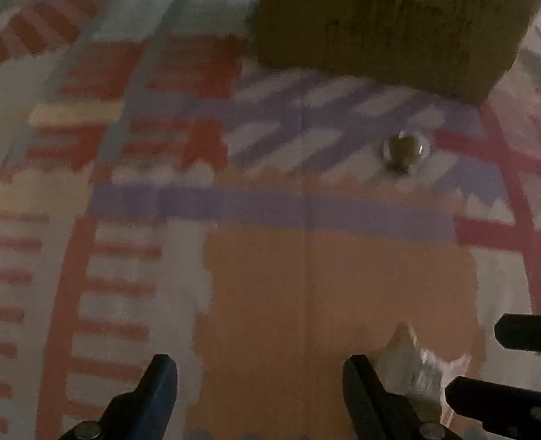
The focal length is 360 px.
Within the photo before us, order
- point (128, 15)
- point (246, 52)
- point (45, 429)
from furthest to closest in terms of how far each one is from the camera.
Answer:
1. point (128, 15)
2. point (246, 52)
3. point (45, 429)

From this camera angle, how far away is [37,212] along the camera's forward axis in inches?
8.63

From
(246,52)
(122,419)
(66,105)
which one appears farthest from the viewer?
(246,52)

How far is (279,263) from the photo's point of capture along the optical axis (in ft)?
0.703

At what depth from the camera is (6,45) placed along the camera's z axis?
1.100 feet

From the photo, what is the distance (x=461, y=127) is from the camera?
0.961ft

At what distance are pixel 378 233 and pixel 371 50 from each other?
163 mm

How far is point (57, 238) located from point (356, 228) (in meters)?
0.200

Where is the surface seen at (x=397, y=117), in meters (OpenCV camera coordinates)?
(0.108, -0.090, 0.286)

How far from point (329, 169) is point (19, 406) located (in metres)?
0.260

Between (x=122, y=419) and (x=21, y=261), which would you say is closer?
(x=122, y=419)

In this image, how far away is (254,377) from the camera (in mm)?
181

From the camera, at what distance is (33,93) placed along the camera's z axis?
0.282 meters

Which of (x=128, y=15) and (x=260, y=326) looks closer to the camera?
(x=260, y=326)

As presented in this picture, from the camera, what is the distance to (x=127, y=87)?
0.284m

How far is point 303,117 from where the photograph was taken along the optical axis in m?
0.274

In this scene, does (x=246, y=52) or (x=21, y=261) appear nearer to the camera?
(x=21, y=261)

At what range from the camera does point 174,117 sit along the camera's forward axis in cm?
26.7

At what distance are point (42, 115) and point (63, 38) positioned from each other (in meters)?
0.140

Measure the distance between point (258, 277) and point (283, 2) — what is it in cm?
20.7

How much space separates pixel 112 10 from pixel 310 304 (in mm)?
410

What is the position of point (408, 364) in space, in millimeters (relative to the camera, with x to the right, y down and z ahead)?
(72, 72, 163)

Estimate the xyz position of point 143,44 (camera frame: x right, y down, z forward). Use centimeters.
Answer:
(-12.4, -18.1, 31.7)
